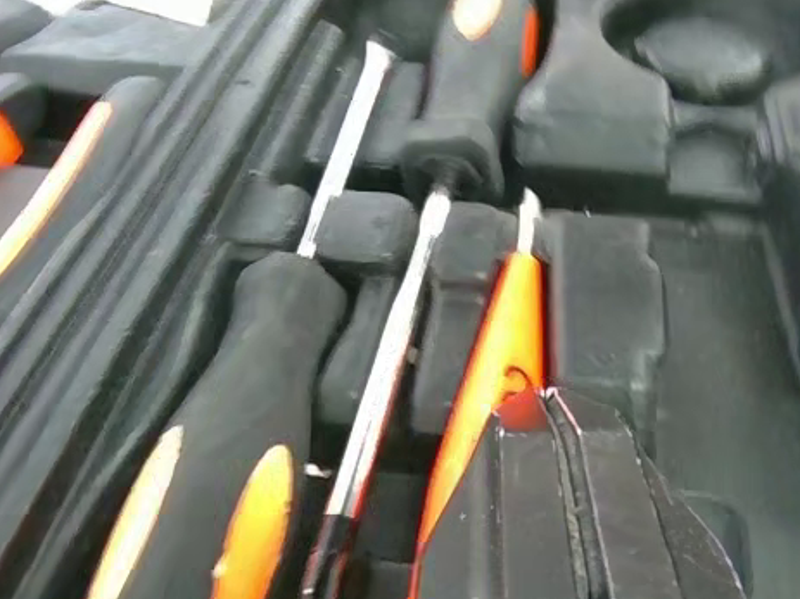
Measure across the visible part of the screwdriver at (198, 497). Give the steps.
Actual size ≈ 2.2 cm
Endpoints: (139, 477), (293, 530)
Size in the image = √((293 − 139)² + (530 − 477)²) = 163 px
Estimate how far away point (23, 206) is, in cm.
13.7
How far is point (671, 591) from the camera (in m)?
0.063
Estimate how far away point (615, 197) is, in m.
0.155
